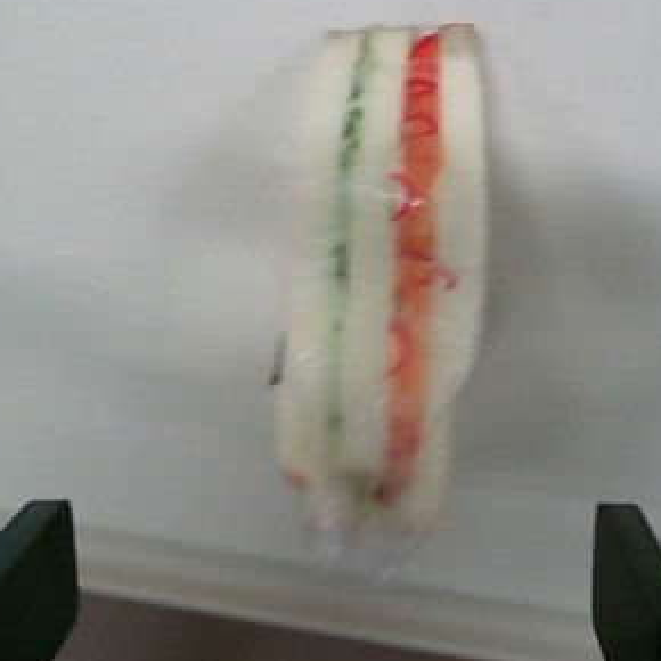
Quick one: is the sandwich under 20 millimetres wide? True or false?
False.

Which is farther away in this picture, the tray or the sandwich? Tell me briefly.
The tray is further.

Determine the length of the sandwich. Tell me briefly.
It's 147 millimetres long.

